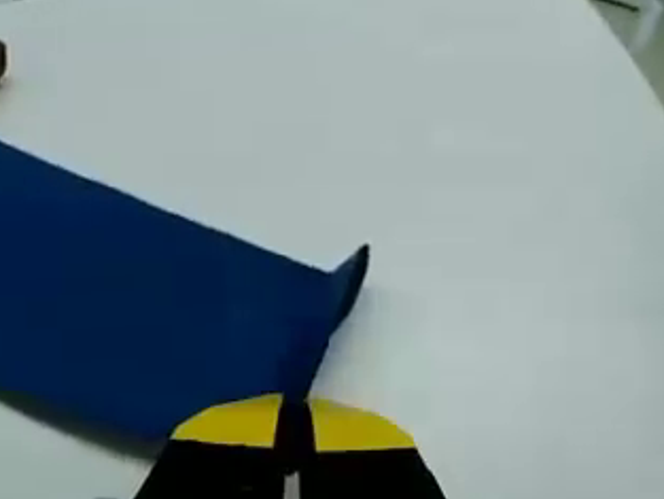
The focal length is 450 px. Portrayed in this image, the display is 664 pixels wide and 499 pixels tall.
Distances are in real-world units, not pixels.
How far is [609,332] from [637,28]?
265.1 cm

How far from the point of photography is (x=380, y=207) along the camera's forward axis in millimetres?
196

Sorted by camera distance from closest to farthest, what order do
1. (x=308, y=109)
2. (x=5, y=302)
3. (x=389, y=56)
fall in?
(x=5, y=302), (x=308, y=109), (x=389, y=56)

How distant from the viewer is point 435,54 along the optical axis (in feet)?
0.856

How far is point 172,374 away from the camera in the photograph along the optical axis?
5.43 inches

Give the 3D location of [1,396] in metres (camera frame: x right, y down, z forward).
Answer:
(-0.127, 0.064, 0.137)

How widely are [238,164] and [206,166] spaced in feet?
0.050

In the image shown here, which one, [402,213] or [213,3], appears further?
[213,3]

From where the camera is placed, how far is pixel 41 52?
0.846 feet

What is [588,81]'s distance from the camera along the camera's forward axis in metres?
0.260

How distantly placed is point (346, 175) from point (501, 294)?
8.7 cm

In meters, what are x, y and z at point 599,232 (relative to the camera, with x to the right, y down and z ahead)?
(0.132, -0.004, 0.194)

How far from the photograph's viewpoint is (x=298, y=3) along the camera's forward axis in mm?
290

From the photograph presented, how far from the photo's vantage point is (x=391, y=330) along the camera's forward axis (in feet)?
0.545

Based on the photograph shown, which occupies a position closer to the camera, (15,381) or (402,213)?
(15,381)

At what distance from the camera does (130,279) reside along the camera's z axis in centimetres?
15.7

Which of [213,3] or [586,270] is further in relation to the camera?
[213,3]

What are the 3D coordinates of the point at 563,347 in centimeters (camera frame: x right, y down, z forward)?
(9.4, 4.2, 16.3)

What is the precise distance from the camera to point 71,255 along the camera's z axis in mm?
161

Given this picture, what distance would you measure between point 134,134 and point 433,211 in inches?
6.10

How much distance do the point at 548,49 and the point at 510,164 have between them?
5.30 inches

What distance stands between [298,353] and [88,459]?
86 mm

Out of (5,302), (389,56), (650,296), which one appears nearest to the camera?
(5,302)
